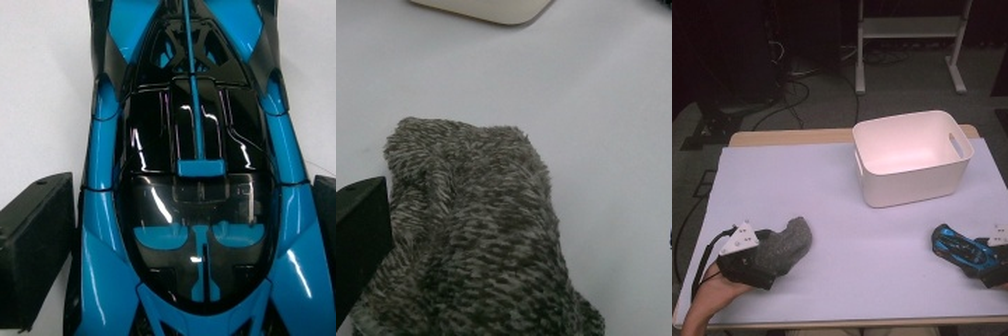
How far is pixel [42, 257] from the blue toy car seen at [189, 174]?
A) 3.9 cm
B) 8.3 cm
A
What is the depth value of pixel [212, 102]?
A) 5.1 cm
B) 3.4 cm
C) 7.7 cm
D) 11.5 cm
C
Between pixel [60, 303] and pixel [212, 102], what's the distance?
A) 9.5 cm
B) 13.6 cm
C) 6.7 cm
C
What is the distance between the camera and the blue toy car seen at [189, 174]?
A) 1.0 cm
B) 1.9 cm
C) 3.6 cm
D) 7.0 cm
D
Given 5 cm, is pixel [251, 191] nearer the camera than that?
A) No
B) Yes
A
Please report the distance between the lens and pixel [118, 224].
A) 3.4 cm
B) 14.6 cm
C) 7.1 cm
C
